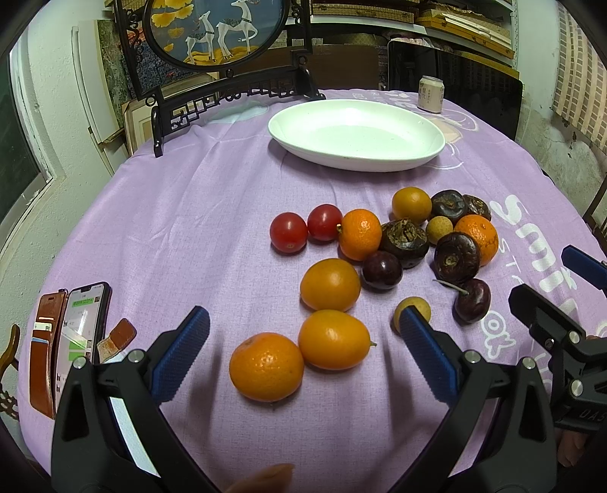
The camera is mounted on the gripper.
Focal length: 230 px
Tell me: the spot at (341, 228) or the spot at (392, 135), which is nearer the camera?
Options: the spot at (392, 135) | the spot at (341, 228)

the spot at (341, 228)

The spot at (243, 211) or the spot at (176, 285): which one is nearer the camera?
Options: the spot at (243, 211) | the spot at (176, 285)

the spot at (176, 285)

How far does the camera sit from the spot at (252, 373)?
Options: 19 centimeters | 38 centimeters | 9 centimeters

9 centimeters

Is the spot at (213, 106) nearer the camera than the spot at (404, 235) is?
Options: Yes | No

No

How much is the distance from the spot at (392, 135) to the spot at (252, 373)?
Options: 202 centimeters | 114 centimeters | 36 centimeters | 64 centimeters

36 centimeters

